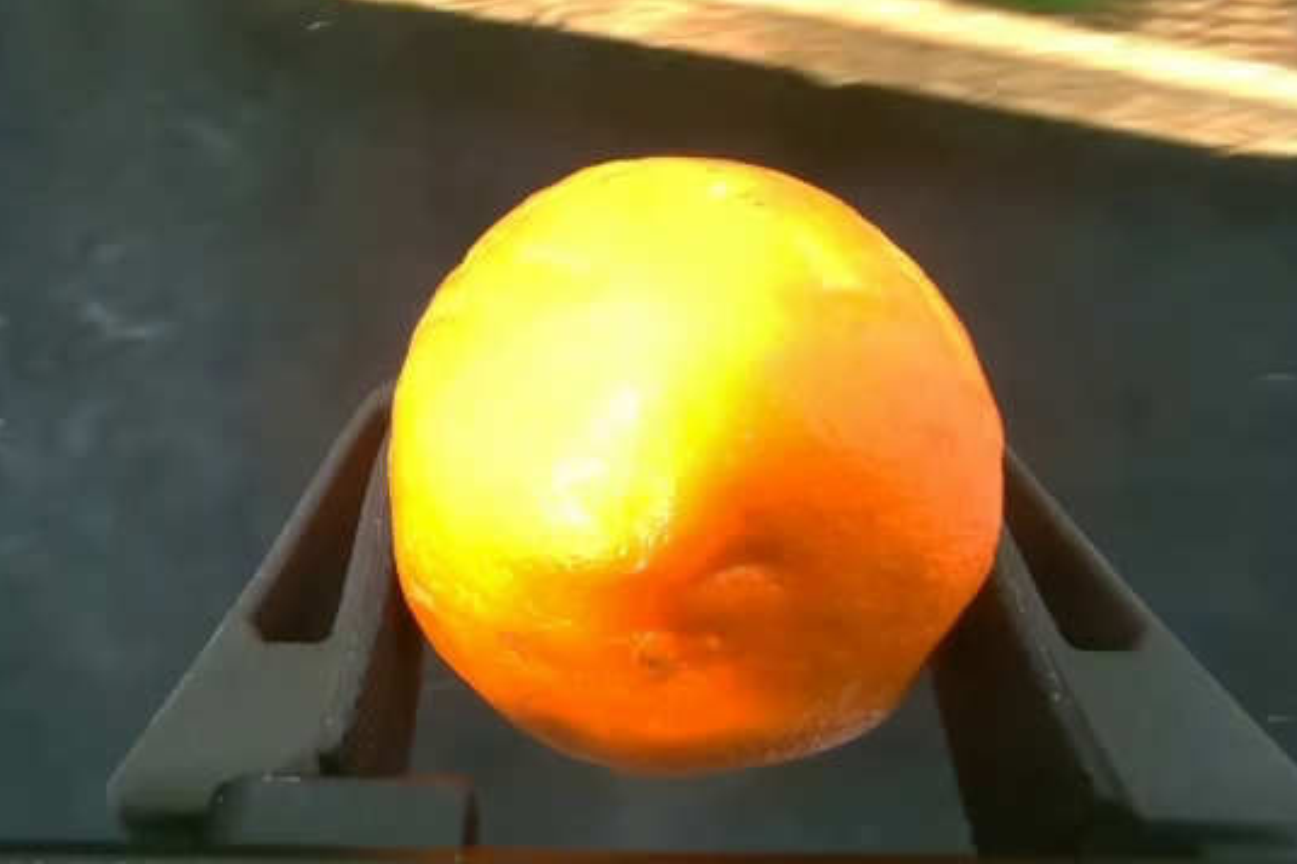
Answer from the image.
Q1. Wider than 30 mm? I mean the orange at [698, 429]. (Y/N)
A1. Y

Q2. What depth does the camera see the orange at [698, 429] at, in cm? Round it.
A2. 7 cm, roughly.

